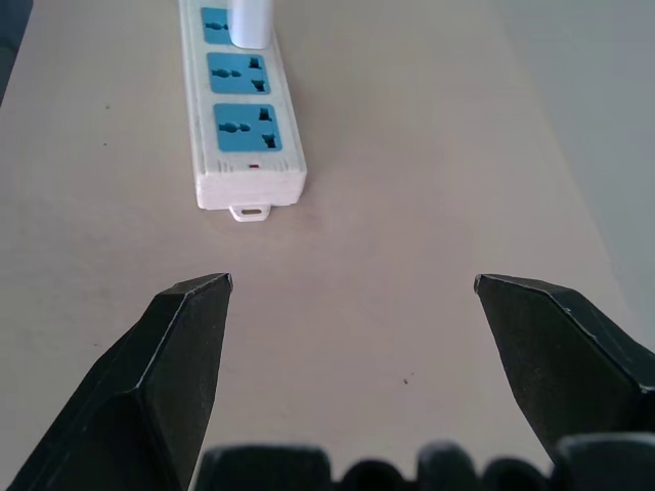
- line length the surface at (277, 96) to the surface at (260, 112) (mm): 15
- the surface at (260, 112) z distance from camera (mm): 229
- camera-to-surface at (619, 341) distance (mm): 65
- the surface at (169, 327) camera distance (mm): 68
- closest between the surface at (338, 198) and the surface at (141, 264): surface at (141, 264)
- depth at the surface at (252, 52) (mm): 245
